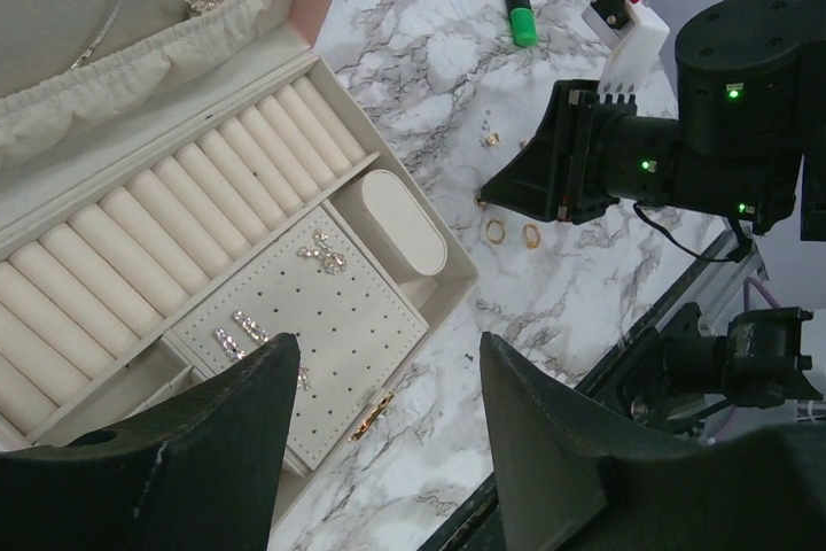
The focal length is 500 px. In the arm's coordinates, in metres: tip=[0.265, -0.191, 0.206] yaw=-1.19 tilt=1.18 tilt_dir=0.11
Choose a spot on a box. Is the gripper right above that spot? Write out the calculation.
Box: at (47, 207)
Where the gripper would land: (268, 365)
Error right in the image ≈ -0.097 m
Error up in the image ≈ 0.060 m
Image right, in the arm's axes = (cos(yaw), sin(yaw)) = (cos(-1.19), sin(-1.19)) = (0.372, -0.928)
Image up, in the arm's axes = (-sin(yaw), cos(yaw)) = (0.928, 0.372)
Move = error right × image right + error up × image up = -0.097 × (0.372, -0.928) + 0.060 × (0.928, 0.372) = (0.020, 0.112) m
Goal = tip + move = (0.265, -0.191) + (0.020, 0.112) = (0.285, -0.079) m
Length of the move = √(0.020² + 0.112²) = 0.114 m
Lined up (within 0.02 m)? 0.114 ≥ 0.02, so no
